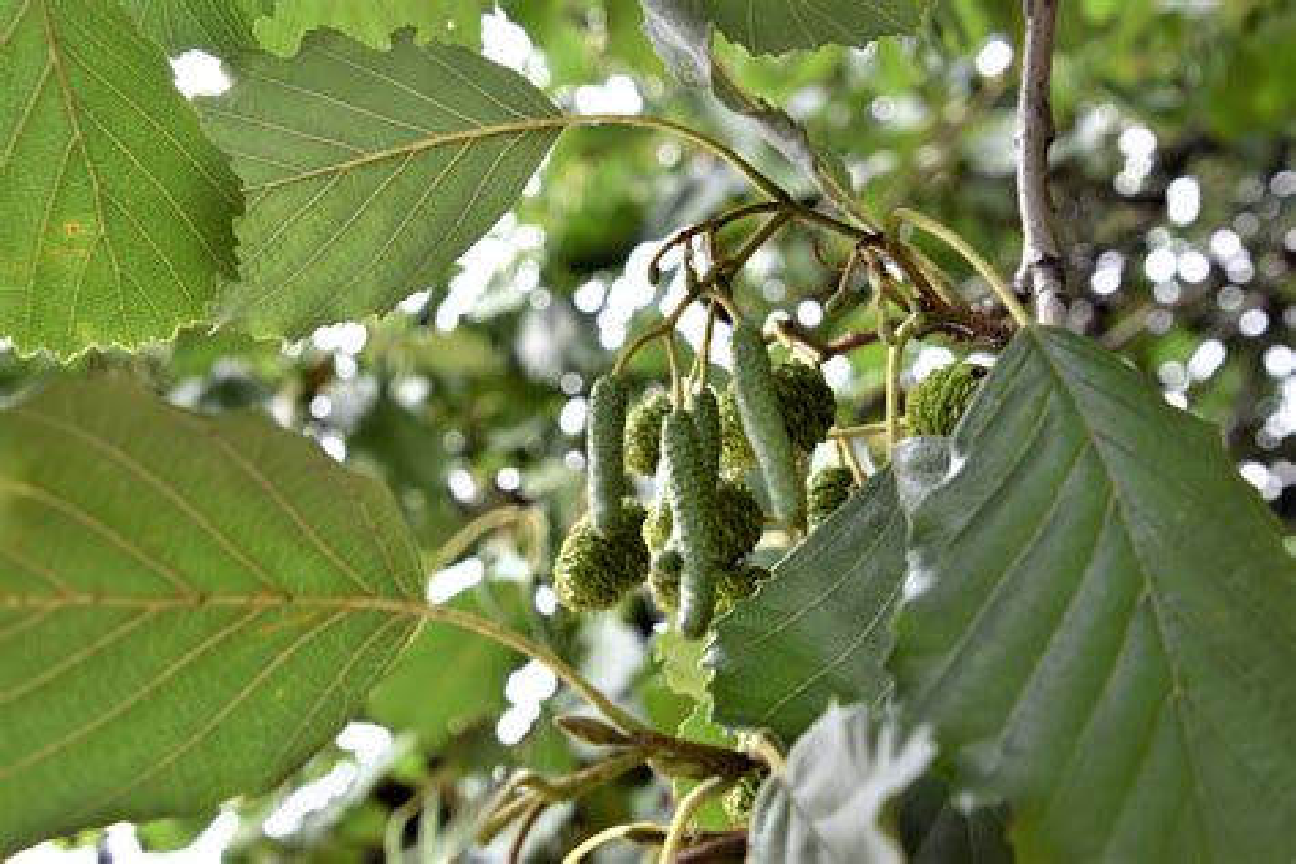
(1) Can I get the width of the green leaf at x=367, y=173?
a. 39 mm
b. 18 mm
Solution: a
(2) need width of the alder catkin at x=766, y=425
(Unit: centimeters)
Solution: 0.5 cm
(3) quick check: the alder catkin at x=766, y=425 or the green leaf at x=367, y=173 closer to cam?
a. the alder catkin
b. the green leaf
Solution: a
